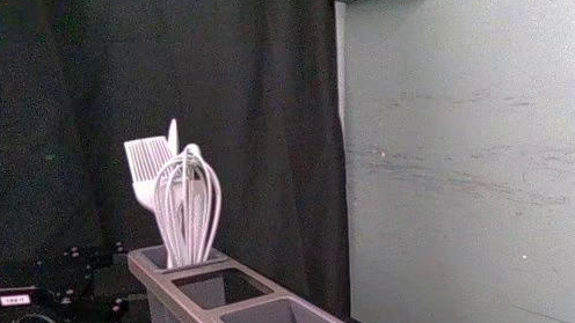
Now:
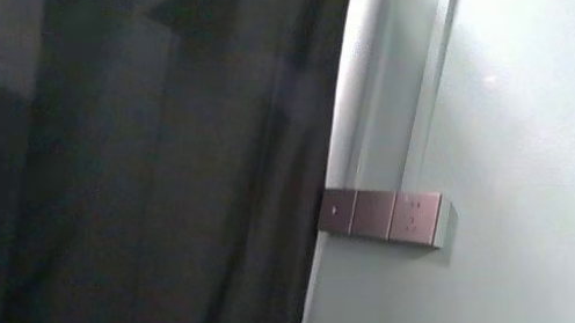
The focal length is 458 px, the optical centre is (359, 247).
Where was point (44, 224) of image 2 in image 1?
[78, 35]
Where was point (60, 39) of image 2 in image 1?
out of view
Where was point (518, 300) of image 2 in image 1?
[533, 0]
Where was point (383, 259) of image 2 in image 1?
[398, 9]
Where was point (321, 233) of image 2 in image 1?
[338, 4]
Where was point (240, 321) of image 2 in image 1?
[280, 107]
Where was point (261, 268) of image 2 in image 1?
[286, 51]
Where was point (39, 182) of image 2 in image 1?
out of view
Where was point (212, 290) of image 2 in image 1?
[246, 80]
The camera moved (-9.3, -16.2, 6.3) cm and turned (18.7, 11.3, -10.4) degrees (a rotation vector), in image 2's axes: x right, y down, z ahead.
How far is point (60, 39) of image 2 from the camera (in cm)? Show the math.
Match in image 1: out of view, so can't triangulate
Depth by eye ~ 64.9 cm
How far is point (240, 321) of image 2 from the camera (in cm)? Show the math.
Match in image 1: (280, 107)
Lens distortion: small
Without the rotation = (280, 107) rotated by (-18.7, -11.3, 10.4) degrees = (202, 237)
Shift in y = 237 - 321 = -84 px
Pixels from centre = 237 - 247 = -10 px
Depth = (focal length * move down - pixels from centre * move ahead) / shift = (458 * (-16.2) - (-10) * 6.3) / (-84) = (-7419.6 - (-63)) / (-84) = -7356.6 / (-84) = 87.6 cm
